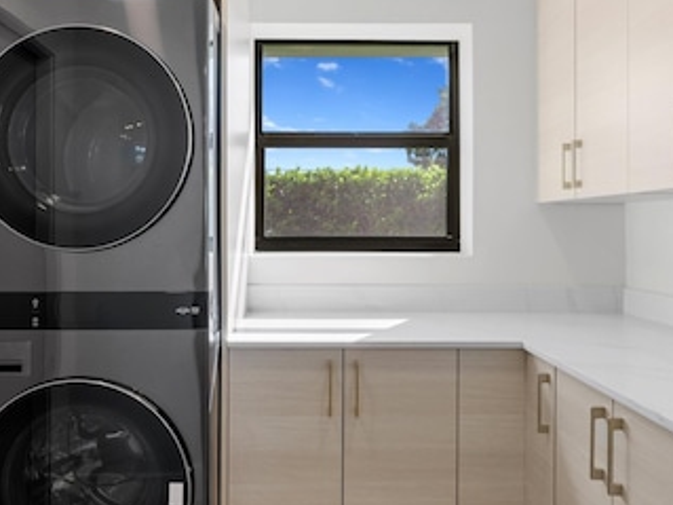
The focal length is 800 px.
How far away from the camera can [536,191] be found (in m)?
3.10

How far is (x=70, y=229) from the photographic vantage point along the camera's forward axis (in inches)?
78.8

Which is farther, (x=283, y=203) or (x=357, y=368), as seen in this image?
(x=283, y=203)

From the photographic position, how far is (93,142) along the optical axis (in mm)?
1985

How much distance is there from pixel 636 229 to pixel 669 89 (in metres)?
1.14

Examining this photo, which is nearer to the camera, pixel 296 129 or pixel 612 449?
pixel 612 449

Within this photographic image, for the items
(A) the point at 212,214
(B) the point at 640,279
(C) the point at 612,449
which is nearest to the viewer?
(C) the point at 612,449

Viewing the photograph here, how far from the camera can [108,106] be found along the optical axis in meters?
1.99

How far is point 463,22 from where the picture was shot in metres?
3.06

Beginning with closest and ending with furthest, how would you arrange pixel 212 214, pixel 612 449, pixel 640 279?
pixel 612 449 → pixel 212 214 → pixel 640 279

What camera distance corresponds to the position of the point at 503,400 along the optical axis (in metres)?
2.32

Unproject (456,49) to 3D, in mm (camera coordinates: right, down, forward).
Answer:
(482, -816, 3212)

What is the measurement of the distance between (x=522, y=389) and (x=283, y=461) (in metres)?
0.71

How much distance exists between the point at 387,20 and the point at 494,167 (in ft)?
2.30

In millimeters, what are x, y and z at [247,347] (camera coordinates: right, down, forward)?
(-251, 266, 2269)

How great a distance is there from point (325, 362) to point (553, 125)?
1251 mm

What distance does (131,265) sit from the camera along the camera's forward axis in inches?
79.5

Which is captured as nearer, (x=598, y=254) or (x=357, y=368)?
(x=357, y=368)

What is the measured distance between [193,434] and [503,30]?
1937mm

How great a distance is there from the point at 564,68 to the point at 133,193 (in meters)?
1.56

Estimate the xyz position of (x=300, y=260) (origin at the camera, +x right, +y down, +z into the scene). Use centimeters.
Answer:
(-14, 3, 306)

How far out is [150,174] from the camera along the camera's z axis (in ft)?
6.58

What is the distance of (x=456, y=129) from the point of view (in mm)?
3233
